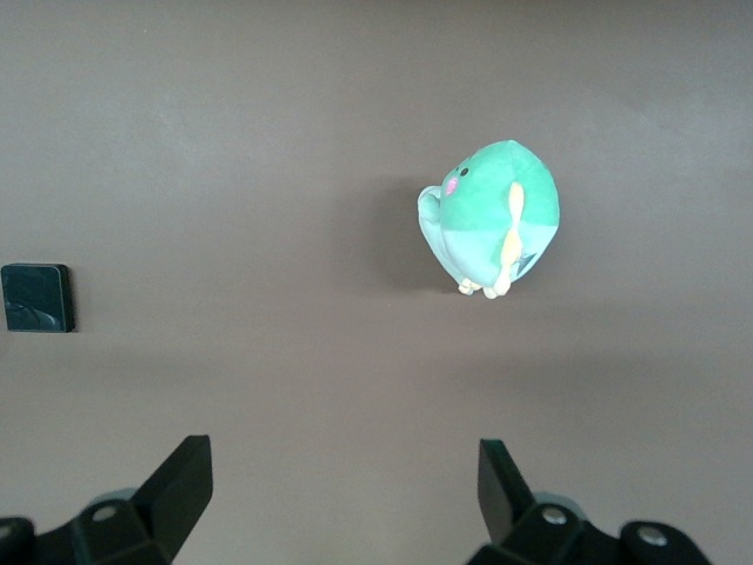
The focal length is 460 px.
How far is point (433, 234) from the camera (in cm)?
48.2
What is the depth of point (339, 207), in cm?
54.5
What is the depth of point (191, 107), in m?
0.526
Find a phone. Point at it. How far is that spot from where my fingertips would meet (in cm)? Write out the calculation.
Where the fingertips would meet: pixel (349, 450), depth ≈ 16.4 cm
Phone: pixel (38, 298), depth ≈ 54.7 cm
Forward = object depth - fingertip depth = 54.7 - 16.4 = 38.3 cm
Right of the fingertips ≈ -40.4 cm
Down from the fingertips ≈ -4.3 cm
Distance = √(forward² + right² + down²) = √(38.3² + (-40.4)² + (-4.3)²) = 55.8 cm
